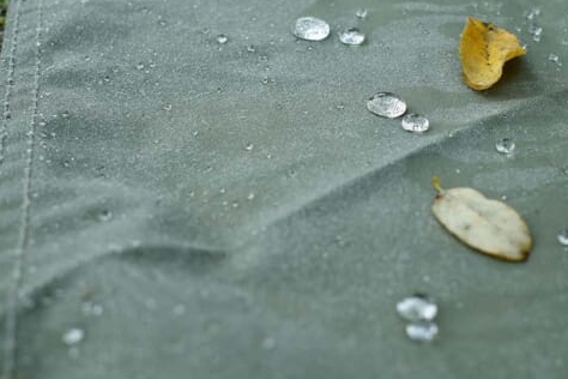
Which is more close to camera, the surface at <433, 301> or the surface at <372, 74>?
The surface at <433, 301>
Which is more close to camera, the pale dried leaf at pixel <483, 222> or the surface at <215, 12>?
The pale dried leaf at pixel <483, 222>
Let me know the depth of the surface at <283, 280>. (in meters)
~0.301 metres
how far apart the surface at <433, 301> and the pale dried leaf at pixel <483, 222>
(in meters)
~0.029 metres
